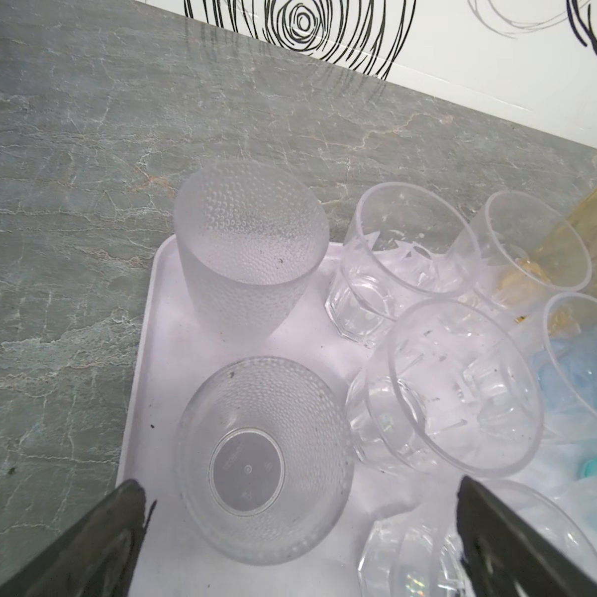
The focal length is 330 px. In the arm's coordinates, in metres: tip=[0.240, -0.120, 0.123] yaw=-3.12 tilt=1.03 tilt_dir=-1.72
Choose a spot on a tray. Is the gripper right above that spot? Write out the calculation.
Tray: pixel (180, 566)
Spot straight below the gripper: (243, 507)
Error right in the picture ≈ -0.031 m
Error up in the picture ≈ -0.024 m
Picture right, in the arm's axes = (cos(yaw), sin(yaw)) = (cos(-3.12), sin(-3.12)) = (-1.000, -0.022)
Picture up, in the arm's axes = (-sin(yaw), cos(yaw)) = (0.022, -1.000)
Move = error right × picture right + error up × picture up = -0.031 × (-1.000, -0.022) + (-0.024) × (0.022, -1.000) = (0.030, 0.025) m
New position = tip + move = (0.240, -0.120) + (0.030, 0.025) = (0.270, -0.095) m
Distance to move = √(0.030² + 0.025²) = 0.039 m
Lined up (within 0.02 m)? 0.039 ≥ 0.02, so no
